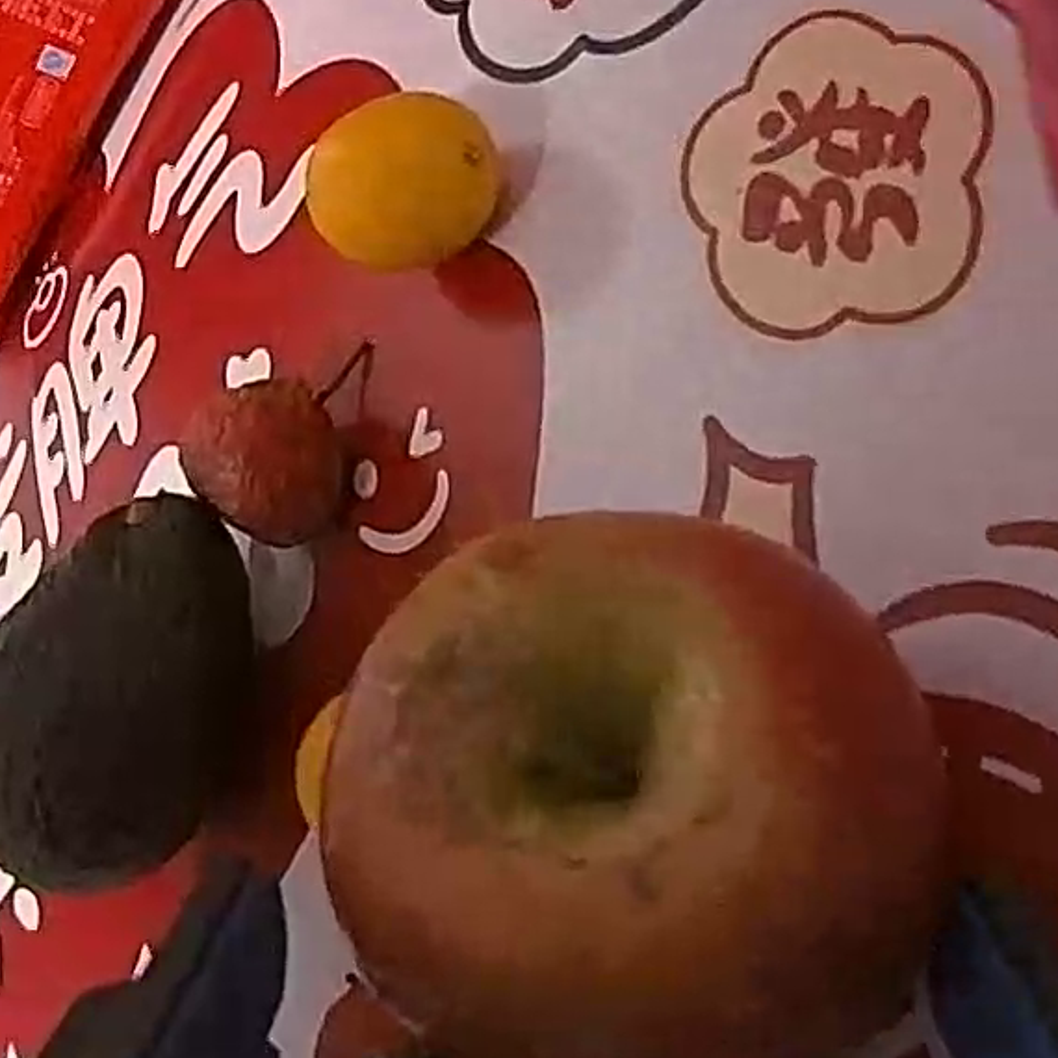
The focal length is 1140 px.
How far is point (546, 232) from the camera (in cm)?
18.6
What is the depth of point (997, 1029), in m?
0.093
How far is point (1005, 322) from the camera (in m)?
0.131
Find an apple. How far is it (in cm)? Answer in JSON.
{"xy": [635, 804], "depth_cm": 9.6}
